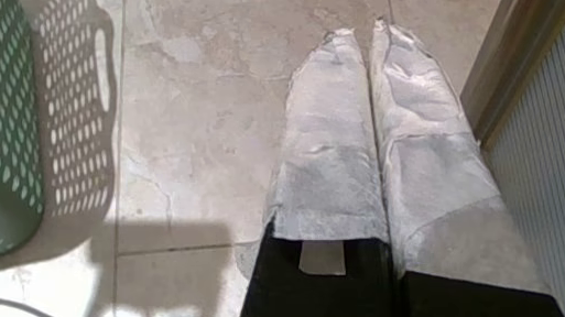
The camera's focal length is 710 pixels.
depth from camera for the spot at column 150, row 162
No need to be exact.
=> about 32 in
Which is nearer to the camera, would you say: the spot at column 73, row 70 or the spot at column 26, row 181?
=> the spot at column 26, row 181
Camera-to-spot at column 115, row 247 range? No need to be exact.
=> about 31 in
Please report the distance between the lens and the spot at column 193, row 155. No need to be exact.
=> about 32 in
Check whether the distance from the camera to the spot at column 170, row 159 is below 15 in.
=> no
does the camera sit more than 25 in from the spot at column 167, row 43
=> yes
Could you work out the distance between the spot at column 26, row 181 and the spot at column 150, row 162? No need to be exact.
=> about 6 in
